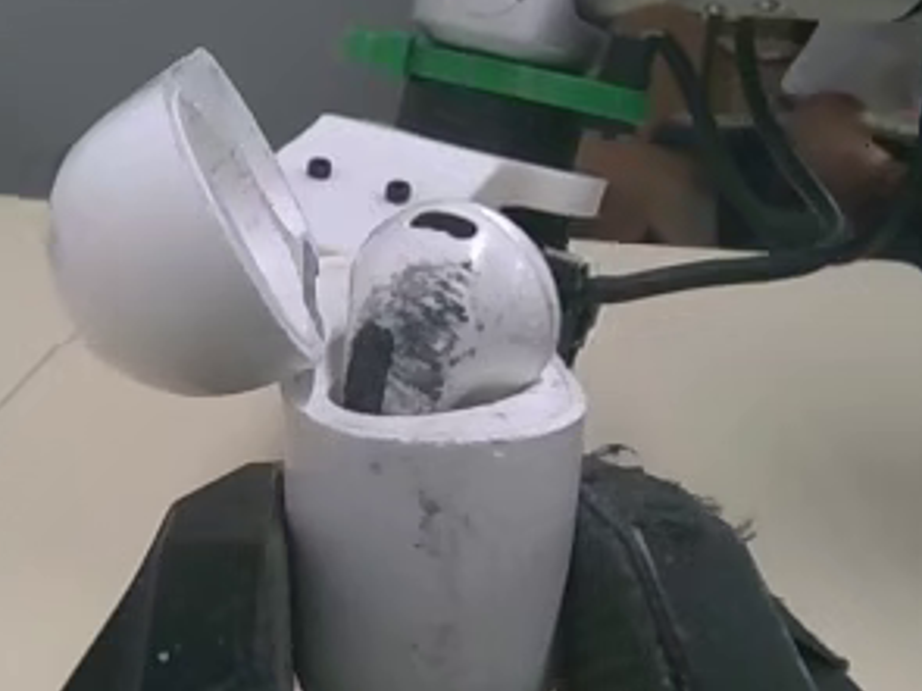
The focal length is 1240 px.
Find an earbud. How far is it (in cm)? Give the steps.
Position in the image: (454, 314)
Edge pixels: (351, 309), (557, 309)
Span in pixels = 557 - 351 = 206 px
True span ≈ 1.4 cm
Depth = focal length · true span / span in pixels = 1240 · 1.4 / 206 = 8.4 cm
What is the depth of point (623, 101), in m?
0.284
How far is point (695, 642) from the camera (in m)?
0.068
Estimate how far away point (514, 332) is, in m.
0.080
